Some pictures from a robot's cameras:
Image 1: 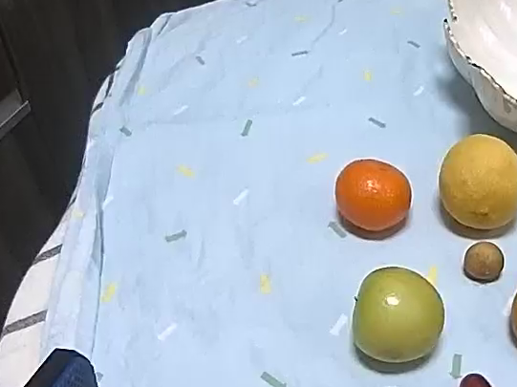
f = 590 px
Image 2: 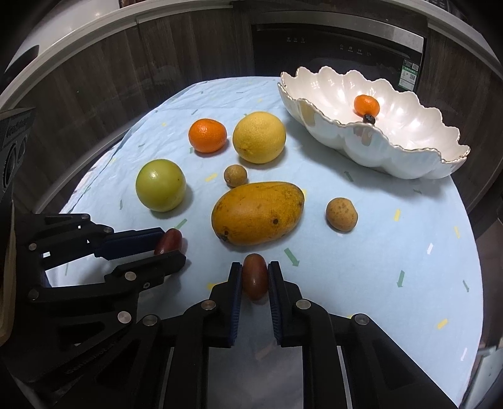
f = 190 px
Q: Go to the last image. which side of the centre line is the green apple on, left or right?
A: Left.
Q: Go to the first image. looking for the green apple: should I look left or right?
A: Right.
